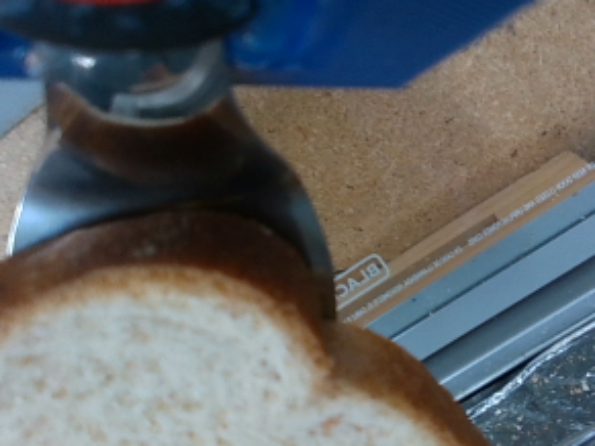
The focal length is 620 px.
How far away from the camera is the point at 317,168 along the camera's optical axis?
277 millimetres

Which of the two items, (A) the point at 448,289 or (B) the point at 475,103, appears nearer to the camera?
(A) the point at 448,289

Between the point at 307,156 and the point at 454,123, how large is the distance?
0.066 meters

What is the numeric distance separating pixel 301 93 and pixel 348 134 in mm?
27

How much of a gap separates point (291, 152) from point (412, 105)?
0.056 metres

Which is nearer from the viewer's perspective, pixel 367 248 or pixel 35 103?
pixel 35 103

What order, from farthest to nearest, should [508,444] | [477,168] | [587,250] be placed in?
[477,168]
[508,444]
[587,250]

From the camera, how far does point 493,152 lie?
0.914 feet

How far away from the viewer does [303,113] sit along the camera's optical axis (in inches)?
10.55

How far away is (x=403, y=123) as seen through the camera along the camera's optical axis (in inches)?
10.70

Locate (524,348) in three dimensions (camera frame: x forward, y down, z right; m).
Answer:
(0.219, 0.044, 0.080)

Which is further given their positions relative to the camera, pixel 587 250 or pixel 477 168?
pixel 477 168

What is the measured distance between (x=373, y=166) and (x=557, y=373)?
4.44 inches

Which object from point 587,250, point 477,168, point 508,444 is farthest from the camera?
point 477,168

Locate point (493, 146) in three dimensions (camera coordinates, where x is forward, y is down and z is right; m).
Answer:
(0.278, -0.034, 0.087)

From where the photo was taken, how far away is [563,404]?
247mm

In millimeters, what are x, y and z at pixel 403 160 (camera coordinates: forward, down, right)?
(278, -28, 47)

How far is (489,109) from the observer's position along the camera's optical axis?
0.271 m

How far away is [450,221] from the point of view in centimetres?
29.1

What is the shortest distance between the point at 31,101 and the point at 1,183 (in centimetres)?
4.0

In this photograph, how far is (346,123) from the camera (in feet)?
0.888

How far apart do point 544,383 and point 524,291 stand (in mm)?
45

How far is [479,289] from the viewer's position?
0.740 feet
